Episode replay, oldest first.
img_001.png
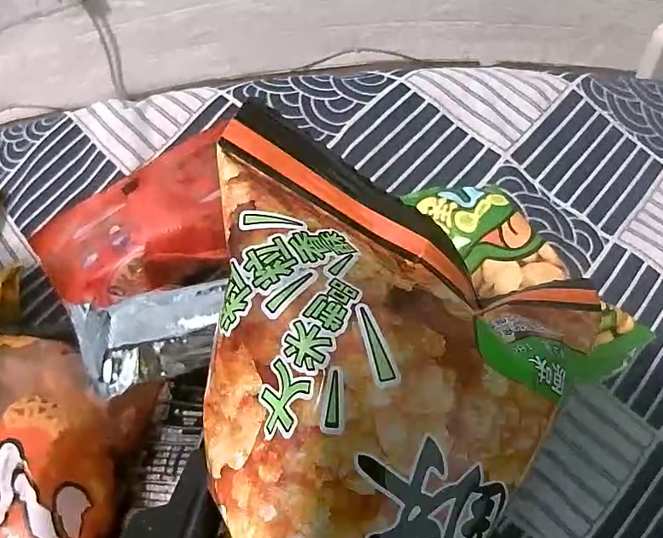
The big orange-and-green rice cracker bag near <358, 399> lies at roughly 72 mm from the camera.
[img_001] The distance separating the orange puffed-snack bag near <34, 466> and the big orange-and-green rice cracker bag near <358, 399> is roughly 128 mm.
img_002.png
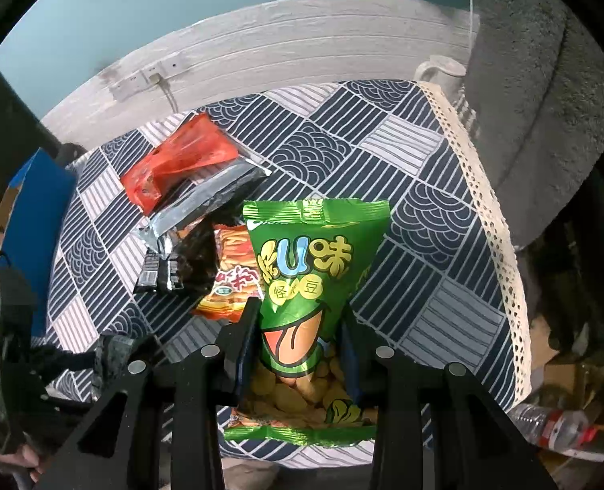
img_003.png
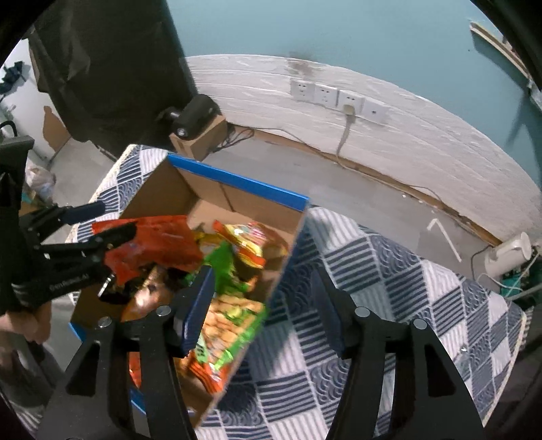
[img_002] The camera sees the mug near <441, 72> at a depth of 496 mm.
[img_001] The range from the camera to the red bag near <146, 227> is 226 mm.
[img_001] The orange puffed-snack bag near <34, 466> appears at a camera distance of 141 mm.
